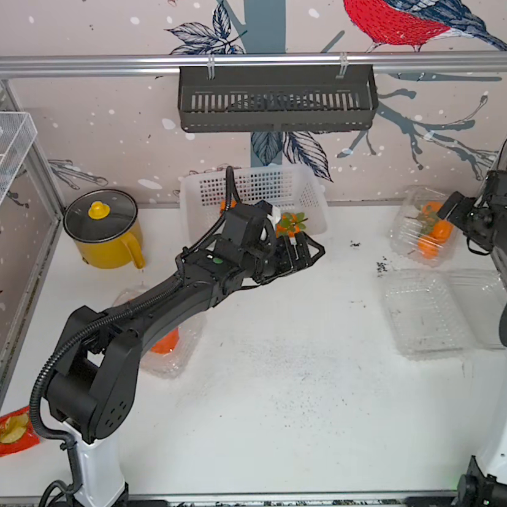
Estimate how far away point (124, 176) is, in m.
1.208
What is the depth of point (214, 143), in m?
1.136
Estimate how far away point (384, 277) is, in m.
1.091
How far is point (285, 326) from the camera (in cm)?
98.6
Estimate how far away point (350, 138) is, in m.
1.128
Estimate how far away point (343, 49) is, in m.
0.947
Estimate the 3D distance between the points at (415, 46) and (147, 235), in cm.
77.2
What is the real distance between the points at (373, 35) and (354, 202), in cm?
46.6
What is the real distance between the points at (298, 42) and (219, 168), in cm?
38.3
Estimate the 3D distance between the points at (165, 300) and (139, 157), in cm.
67.1
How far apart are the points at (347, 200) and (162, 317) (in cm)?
83.8
